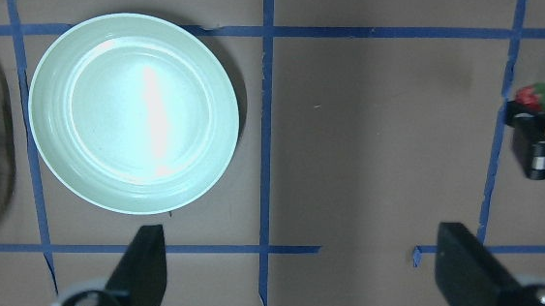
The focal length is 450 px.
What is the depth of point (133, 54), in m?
0.431
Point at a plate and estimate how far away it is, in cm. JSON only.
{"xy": [134, 107], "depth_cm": 44.6}
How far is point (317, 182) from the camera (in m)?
0.479
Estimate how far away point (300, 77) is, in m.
0.446
